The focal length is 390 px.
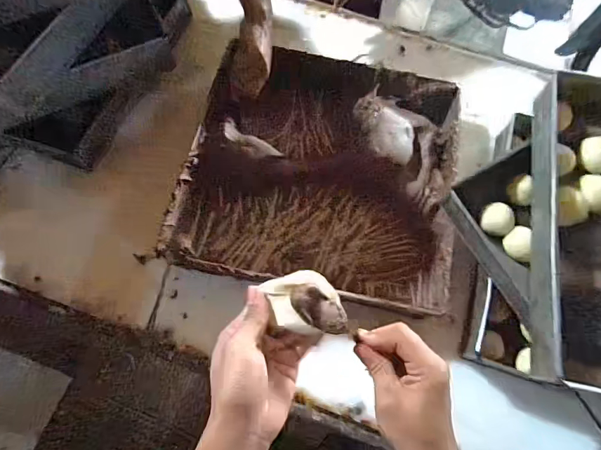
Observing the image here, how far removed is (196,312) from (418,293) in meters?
0.344

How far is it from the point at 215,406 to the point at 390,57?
0.719 metres

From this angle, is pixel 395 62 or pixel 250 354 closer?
pixel 250 354

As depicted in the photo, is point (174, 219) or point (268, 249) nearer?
point (174, 219)

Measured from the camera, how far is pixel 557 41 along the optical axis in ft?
5.908

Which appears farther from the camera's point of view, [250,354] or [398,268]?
[398,268]

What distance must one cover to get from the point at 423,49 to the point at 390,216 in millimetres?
373

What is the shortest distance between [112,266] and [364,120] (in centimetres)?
47.7

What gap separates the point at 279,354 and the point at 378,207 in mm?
348

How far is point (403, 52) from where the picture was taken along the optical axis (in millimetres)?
787

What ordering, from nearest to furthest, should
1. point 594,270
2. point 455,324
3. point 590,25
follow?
point 594,270
point 455,324
point 590,25

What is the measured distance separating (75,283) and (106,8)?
0.422 metres

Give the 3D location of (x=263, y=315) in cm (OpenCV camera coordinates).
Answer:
(-3.5, 8.5, 36.9)

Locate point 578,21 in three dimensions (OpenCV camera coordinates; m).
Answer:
(1.209, -0.886, 1.698)

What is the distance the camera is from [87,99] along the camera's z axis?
0.619 metres

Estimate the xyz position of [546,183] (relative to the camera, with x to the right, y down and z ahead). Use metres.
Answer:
(0.304, -0.051, 0.483)

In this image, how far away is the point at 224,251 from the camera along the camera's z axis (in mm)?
621

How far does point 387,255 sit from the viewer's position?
63.2cm

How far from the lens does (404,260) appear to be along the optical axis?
628mm

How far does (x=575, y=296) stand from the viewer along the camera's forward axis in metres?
0.490

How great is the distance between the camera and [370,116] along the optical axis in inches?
25.09

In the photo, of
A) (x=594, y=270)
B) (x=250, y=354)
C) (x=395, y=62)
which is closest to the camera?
(x=250, y=354)

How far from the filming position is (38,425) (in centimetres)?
134.3
